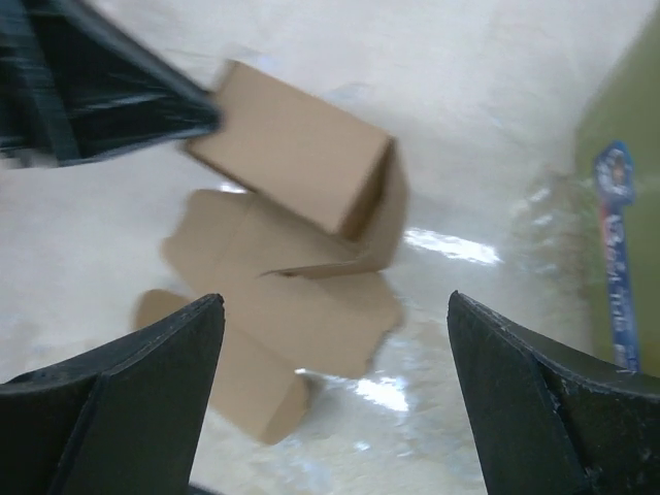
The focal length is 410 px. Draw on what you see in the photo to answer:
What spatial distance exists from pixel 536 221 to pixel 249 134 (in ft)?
0.66

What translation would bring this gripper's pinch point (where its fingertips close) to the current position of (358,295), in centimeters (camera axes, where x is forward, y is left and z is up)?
(15.3, -1.6, -1.3)

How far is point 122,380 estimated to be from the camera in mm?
80

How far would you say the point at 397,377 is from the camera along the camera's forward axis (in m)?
0.29

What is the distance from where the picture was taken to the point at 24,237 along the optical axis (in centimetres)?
37.2

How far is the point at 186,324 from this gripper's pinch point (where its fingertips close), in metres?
0.06

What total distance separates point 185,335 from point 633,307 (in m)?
0.19

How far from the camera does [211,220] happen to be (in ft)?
1.09

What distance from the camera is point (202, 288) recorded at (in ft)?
1.08

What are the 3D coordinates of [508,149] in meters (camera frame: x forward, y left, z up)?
(0.290, -0.123, 0.075)

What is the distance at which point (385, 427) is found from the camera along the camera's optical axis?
11.41 inches

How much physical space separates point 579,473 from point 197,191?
12.83 inches

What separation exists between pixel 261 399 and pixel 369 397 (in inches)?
3.28

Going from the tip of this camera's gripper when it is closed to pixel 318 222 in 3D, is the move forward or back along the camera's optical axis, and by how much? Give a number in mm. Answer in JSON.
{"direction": "forward", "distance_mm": 61}

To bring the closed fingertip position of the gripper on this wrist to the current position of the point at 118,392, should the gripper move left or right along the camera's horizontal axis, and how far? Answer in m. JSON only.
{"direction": "left", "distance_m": 0.042}

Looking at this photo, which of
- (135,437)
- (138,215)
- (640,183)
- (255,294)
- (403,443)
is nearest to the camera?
(135,437)

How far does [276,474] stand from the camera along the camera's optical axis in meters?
0.30

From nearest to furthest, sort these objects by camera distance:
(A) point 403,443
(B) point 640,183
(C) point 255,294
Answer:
1. (B) point 640,183
2. (A) point 403,443
3. (C) point 255,294

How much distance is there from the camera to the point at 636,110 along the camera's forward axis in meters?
0.17

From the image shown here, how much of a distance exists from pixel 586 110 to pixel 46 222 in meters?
0.46

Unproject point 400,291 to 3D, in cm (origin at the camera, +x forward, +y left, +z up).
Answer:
(29.7, -4.6, -2.7)

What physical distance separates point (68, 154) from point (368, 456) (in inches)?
10.35

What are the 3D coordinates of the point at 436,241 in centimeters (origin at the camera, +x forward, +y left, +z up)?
(29.5, -7.1, 0.9)

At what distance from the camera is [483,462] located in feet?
0.38

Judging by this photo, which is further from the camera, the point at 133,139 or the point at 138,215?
the point at 138,215

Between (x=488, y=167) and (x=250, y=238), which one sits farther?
(x=250, y=238)

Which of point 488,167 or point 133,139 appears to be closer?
point 133,139
